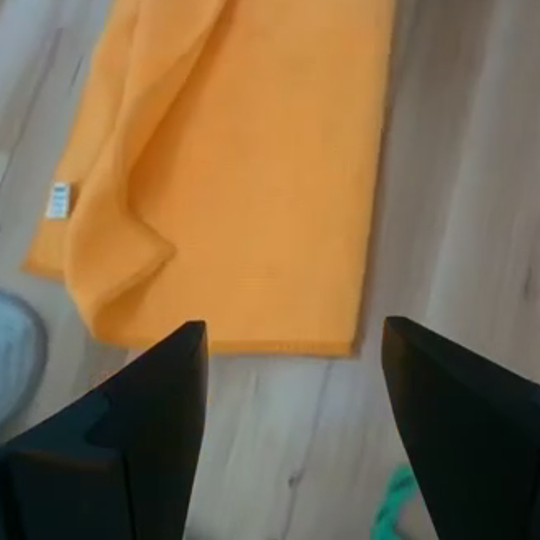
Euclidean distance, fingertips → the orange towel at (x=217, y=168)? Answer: 6.7 in
